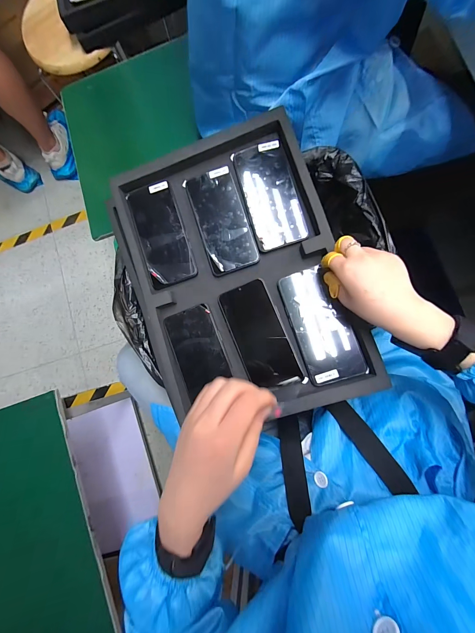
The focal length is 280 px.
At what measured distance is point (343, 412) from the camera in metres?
0.433

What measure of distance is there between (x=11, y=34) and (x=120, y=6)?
2.117 feet

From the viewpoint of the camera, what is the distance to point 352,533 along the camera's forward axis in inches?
9.85

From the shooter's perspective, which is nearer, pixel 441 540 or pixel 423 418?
pixel 441 540

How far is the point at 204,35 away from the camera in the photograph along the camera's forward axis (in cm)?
39.1

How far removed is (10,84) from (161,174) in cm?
89.3

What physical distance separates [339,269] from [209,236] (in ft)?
0.671

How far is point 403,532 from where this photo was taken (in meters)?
0.254

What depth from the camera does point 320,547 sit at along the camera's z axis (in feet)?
0.784

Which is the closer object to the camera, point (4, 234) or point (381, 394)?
point (381, 394)

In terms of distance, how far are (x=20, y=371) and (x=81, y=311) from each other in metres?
0.361

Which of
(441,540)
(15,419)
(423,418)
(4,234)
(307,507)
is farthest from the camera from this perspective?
(4,234)

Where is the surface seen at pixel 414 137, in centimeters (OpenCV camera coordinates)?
(29.4, -30.1, 49.2)

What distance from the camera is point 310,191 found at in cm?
41.1

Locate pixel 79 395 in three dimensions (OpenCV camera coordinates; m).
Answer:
(-0.642, 0.321, 1.076)

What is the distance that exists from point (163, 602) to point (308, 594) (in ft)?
0.432

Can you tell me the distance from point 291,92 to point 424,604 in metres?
0.597

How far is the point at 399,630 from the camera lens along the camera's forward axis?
0.195 metres

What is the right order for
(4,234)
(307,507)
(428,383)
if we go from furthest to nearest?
1. (4,234)
2. (428,383)
3. (307,507)

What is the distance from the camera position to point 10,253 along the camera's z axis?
3.911ft

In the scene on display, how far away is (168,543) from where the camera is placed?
0.239 m

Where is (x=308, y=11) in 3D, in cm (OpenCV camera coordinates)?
(8.8, -38.7, 36.5)

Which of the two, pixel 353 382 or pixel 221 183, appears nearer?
pixel 353 382
